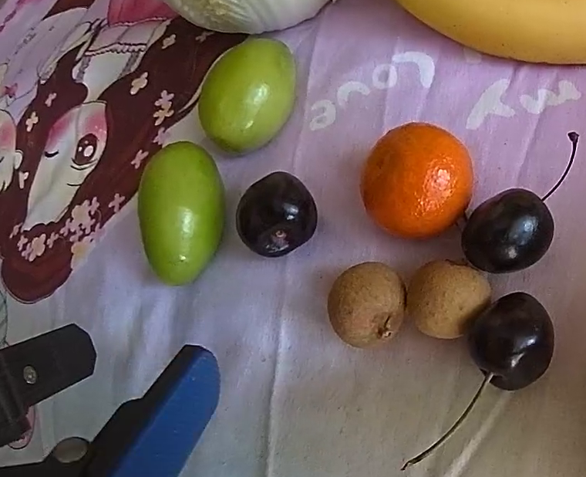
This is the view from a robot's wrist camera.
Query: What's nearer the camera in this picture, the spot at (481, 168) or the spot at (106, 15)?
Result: the spot at (481, 168)
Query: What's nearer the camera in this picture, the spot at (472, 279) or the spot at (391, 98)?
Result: the spot at (472, 279)
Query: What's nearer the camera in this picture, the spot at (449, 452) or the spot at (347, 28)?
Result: the spot at (449, 452)
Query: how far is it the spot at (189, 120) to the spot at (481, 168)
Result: 136 millimeters
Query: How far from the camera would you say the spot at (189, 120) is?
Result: 216 millimeters
